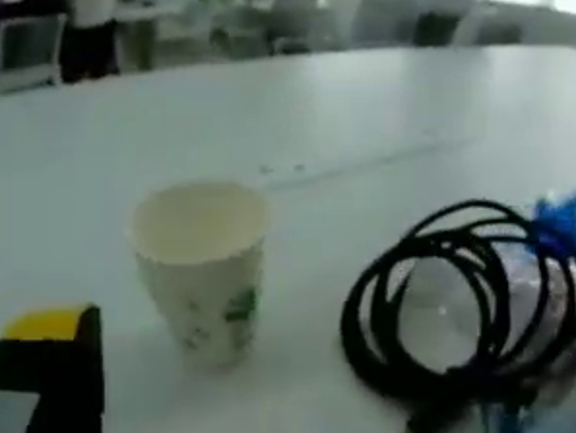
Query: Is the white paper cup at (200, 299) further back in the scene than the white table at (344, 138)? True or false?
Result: False.
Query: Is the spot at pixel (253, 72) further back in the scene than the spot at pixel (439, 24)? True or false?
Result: False.
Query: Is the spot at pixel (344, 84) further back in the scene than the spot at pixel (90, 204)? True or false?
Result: True.
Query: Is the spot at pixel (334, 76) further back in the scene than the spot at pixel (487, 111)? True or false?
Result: True.
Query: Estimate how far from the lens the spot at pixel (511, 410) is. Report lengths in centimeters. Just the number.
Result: 13.7
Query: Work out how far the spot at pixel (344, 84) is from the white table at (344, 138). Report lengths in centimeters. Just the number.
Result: 28.4
